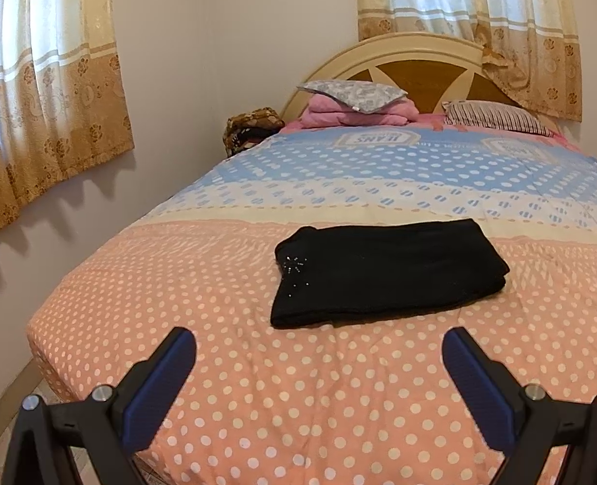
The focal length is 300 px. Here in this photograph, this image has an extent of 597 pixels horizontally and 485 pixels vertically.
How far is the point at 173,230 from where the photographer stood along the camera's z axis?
578mm

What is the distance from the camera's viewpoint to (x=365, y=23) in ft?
4.780

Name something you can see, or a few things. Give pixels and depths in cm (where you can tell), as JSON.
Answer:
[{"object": "pink folded blanket", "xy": [350, 114], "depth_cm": 132.3}, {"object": "polka-dot bedspread", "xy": [326, 423], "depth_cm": 21.4}, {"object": "tiled floor", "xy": [0, 457]}]

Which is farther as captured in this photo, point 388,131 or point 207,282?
point 388,131

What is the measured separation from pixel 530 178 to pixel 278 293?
0.737 m

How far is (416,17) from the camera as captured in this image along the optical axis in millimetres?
1342

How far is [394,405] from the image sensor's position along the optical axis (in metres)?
0.217

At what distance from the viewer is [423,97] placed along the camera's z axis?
60.98 inches

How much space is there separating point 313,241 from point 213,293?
0.151 meters

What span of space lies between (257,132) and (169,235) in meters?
1.309

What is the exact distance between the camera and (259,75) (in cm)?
184.6

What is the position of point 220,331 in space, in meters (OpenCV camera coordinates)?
(-0.091, 0.101, 0.324)

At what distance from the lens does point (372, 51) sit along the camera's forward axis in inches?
60.03

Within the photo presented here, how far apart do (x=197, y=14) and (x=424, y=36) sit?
5.042ft

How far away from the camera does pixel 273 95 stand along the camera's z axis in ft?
6.186

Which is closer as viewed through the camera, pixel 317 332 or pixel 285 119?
pixel 317 332

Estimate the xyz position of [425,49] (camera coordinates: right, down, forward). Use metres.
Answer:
(0.741, -1.166, 1.398)

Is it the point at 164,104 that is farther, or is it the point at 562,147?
the point at 164,104
